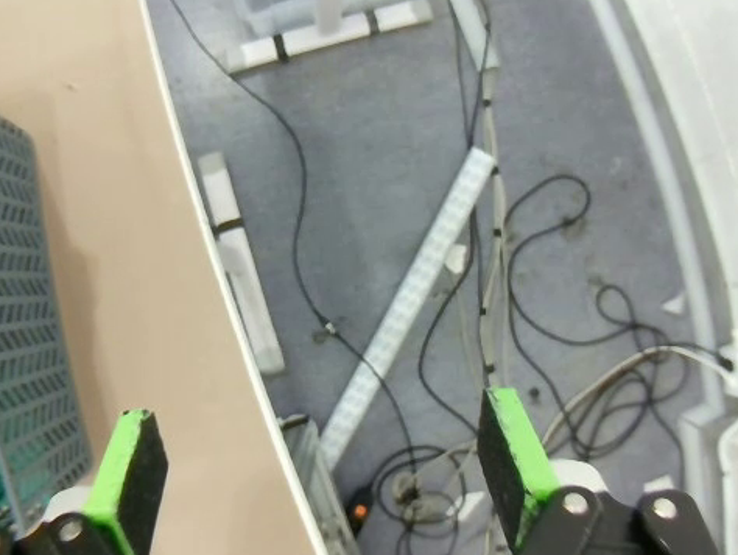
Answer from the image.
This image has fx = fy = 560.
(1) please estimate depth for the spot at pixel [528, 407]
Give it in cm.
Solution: It's 128.0 centimeters away.
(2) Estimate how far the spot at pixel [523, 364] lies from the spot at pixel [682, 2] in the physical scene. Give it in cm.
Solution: ~91.5 centimeters
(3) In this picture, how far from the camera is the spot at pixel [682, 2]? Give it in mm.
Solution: Estimated at 1026 millimeters.
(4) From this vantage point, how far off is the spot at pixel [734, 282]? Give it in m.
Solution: 1.166 meters from the camera.
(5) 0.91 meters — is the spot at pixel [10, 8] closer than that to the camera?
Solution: yep
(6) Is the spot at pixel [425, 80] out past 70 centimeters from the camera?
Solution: yep
